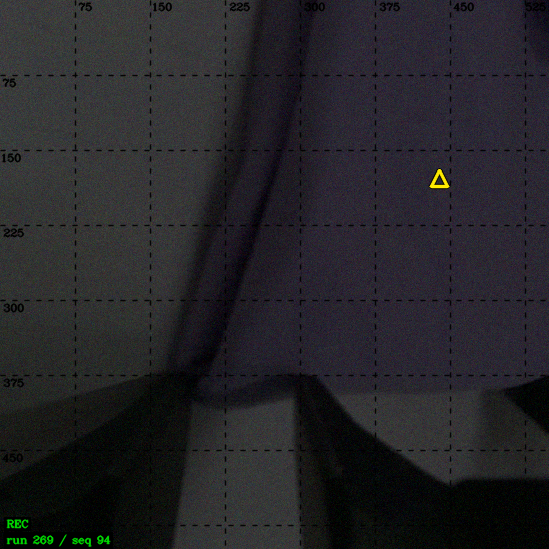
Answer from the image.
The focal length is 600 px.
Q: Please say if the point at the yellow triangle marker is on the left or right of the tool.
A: right
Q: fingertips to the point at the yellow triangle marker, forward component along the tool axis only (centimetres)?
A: 7.3
